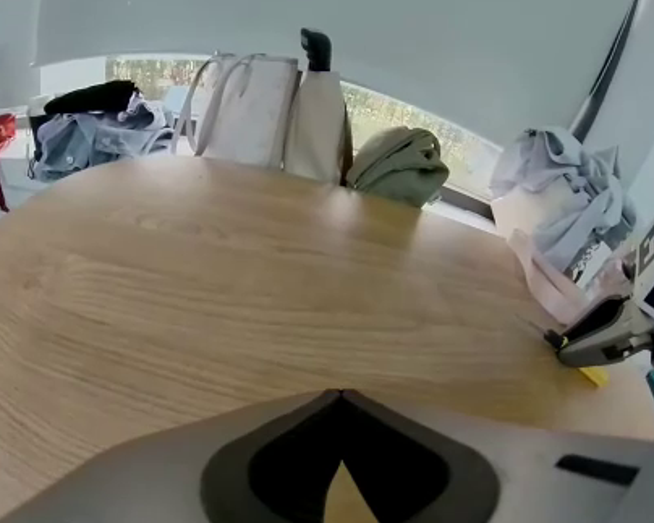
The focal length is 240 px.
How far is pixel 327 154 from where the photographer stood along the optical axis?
410mm

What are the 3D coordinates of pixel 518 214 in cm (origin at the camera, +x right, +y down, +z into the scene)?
(53.4, -13.7, 57.0)

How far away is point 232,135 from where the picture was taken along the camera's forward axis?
0.395 meters

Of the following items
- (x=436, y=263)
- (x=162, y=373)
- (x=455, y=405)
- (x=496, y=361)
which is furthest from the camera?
(x=436, y=263)

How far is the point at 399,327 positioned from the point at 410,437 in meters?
0.133

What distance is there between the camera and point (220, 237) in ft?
0.746

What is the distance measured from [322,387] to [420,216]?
0.353m

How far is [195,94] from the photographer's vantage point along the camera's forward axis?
45.2cm

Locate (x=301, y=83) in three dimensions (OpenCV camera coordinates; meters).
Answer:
(-0.040, -0.272, 0.328)

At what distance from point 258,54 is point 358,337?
46.6 centimetres

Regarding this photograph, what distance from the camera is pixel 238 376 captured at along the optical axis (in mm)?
131

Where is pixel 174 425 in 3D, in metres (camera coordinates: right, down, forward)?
(-0.079, 0.083, 0.099)

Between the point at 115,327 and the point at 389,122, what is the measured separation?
74.6 centimetres

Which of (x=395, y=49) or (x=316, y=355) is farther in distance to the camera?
(x=395, y=49)

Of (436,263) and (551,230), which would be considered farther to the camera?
(551,230)

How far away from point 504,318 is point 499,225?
578mm

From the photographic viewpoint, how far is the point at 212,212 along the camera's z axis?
0.258 metres

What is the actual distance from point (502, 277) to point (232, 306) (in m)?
0.360

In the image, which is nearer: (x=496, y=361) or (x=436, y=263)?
(x=496, y=361)

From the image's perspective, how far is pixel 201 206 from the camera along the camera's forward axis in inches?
10.33

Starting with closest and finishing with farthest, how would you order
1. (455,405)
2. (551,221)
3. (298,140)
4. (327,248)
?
(455,405) → (327,248) → (298,140) → (551,221)

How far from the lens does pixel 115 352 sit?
0.383ft

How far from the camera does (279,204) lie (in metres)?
0.307
